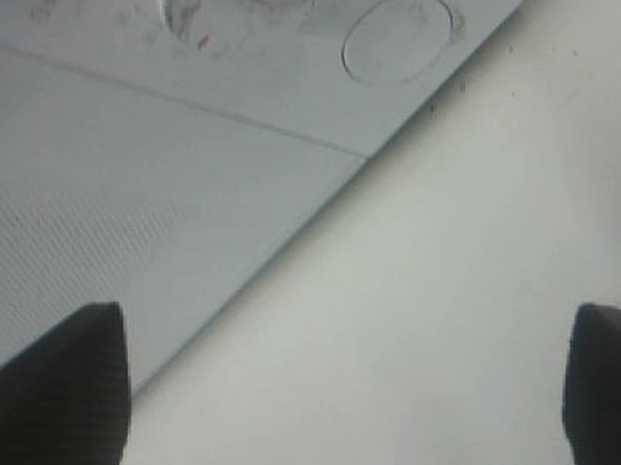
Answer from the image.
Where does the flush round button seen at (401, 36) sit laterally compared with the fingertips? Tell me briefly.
Looks like 2.0 centimetres right.
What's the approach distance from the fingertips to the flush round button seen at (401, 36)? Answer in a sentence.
The flush round button seen at (401, 36) is 12.8 centimetres ahead.
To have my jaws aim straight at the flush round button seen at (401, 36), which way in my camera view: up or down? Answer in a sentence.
Go up to aim at the flush round button seen at (401, 36).
